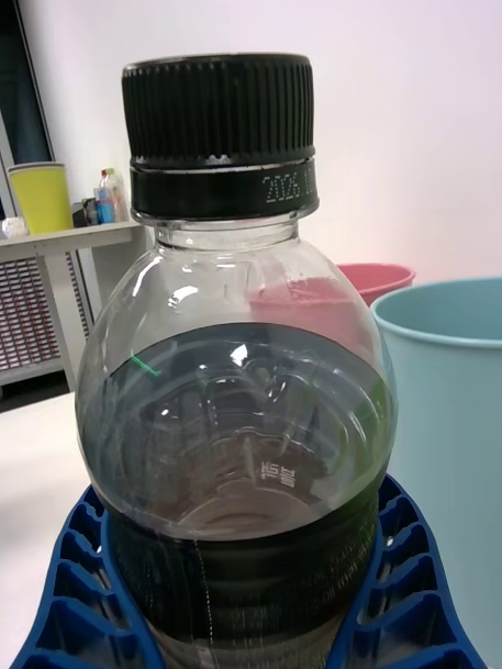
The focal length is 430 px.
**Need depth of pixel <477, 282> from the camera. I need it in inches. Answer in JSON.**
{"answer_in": 13.6}

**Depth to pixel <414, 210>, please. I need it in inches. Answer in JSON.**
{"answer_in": 19.8}

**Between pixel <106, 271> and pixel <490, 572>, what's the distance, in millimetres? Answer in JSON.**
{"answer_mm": 2239}

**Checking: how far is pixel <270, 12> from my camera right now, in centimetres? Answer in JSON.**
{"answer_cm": 64.3}

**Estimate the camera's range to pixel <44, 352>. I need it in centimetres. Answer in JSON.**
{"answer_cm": 328.1}

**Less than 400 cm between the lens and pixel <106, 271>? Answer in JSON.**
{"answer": true}

